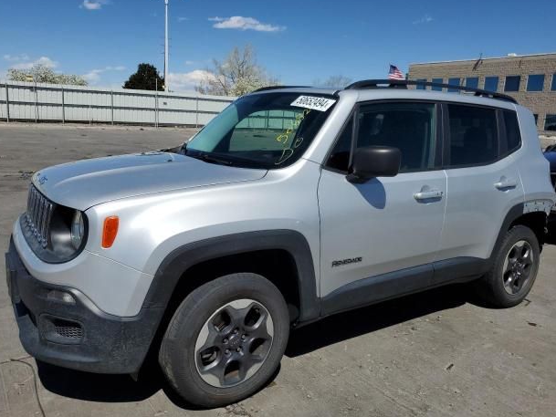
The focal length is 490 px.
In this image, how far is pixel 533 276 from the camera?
15.0ft

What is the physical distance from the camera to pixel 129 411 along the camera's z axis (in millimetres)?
2743

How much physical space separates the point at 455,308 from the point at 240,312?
256 cm

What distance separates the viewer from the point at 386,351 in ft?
11.7

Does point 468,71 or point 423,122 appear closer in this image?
point 423,122

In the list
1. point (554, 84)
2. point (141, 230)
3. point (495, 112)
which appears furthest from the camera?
point (554, 84)

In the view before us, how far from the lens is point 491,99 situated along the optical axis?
166 inches

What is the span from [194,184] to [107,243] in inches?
21.6

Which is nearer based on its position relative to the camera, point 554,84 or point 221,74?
point 554,84

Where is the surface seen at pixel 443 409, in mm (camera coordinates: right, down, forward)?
(971, 1180, 2888)

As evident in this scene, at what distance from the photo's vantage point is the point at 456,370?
11.0ft

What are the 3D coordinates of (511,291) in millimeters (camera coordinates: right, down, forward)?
(2109, 750, 4427)

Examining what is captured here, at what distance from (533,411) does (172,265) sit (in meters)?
2.29

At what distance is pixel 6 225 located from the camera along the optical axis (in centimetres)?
631

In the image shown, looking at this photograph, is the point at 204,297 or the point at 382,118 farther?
the point at 382,118

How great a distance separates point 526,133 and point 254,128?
2.49m

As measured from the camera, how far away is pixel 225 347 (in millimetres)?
2711

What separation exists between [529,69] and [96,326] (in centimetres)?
5661

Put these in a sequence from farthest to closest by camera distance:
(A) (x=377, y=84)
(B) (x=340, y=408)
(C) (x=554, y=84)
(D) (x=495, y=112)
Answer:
(C) (x=554, y=84), (D) (x=495, y=112), (A) (x=377, y=84), (B) (x=340, y=408)

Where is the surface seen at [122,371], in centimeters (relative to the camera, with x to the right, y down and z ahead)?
(-77, 81, 246)

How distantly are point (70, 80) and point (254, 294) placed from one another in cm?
4259

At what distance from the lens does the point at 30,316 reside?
2.70 meters

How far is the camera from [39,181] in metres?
3.11
